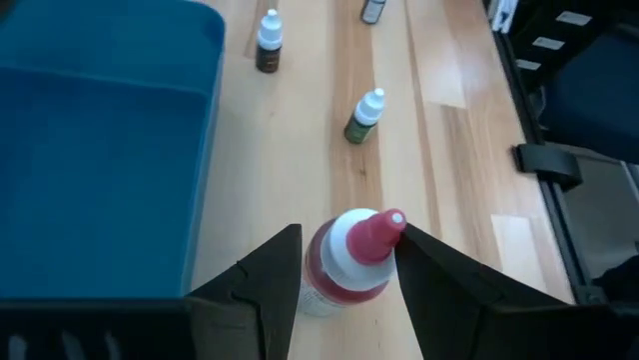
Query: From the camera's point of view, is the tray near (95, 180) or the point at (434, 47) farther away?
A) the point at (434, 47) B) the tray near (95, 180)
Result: A
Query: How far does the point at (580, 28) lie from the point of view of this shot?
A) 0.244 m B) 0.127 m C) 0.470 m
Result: C
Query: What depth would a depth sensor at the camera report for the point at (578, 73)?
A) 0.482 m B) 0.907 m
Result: B
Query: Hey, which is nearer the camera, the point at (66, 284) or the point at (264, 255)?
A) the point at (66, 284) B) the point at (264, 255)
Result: B
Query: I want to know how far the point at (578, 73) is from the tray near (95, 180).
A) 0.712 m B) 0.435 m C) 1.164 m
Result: C
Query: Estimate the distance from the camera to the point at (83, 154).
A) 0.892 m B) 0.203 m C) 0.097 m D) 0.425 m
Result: B
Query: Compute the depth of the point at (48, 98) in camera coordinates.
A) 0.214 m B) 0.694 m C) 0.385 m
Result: A
